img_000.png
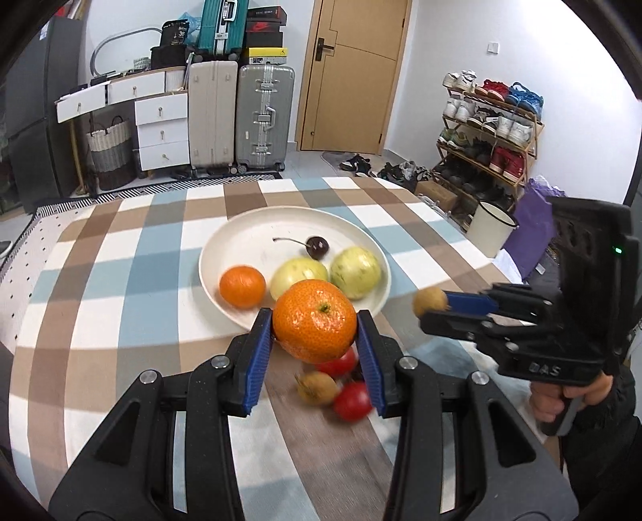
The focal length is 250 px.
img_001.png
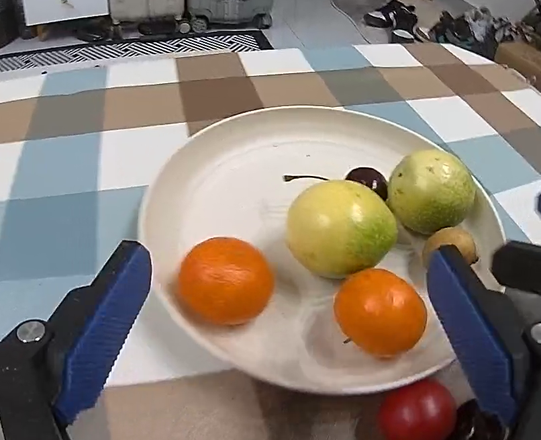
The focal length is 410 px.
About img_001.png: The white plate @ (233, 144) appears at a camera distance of 265 millimetres.
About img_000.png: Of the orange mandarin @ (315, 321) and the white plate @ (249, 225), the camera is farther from the white plate.
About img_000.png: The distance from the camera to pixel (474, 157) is 1228 millimetres.
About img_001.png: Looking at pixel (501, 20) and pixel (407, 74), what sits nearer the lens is pixel (407, 74).
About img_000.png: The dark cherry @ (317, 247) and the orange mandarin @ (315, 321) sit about 180 millimetres from each other.
